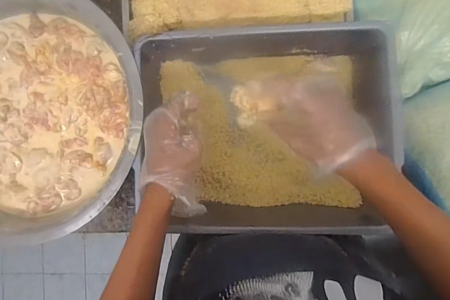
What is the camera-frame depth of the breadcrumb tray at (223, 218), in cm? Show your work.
Opposite edges: (144, 116), (401, 116)
True size parallel to the image plane: about 42.2 cm
Apparent size = 401 - 144 = 257 px
Focal length: about 330 px
Depth = focal length * true size / apparent size = 330 * 42.2 / 257 = 54.2 cm
